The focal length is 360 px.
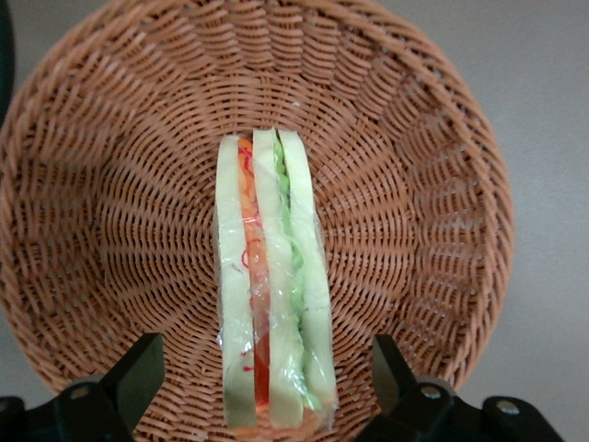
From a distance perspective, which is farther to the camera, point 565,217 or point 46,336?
point 565,217

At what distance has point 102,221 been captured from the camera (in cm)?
24.1

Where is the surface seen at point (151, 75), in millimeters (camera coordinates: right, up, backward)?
(-86, 89, -210)

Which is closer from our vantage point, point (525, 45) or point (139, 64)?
point (139, 64)

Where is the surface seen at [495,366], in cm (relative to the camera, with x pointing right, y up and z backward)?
(14.9, -10.5, -26.6)

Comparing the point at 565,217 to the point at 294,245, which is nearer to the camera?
the point at 294,245

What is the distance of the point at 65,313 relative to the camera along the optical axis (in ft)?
0.752

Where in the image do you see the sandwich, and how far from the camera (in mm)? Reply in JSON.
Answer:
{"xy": [271, 295], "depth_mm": 149}

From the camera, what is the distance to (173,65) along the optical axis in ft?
0.690

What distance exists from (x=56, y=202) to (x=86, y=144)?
4.1 centimetres

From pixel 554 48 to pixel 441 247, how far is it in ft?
0.486

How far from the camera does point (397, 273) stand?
0.778ft

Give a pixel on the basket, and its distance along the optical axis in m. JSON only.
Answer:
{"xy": [109, 185], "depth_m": 0.239}

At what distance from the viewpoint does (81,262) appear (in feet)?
0.787

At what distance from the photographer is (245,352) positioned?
0.141m

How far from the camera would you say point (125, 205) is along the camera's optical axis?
23.9cm

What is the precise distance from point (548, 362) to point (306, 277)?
0.746 ft

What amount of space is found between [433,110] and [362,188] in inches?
2.48

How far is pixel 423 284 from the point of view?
0.230 metres
